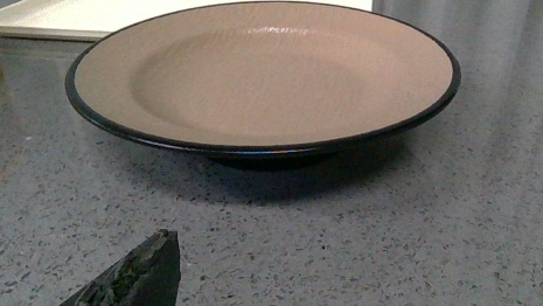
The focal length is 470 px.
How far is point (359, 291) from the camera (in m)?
0.18
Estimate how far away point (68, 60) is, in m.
0.40
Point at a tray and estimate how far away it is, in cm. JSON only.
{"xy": [108, 0], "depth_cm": 57.1}
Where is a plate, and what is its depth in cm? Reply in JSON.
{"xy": [253, 81], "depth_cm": 31.5}
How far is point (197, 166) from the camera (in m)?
0.26
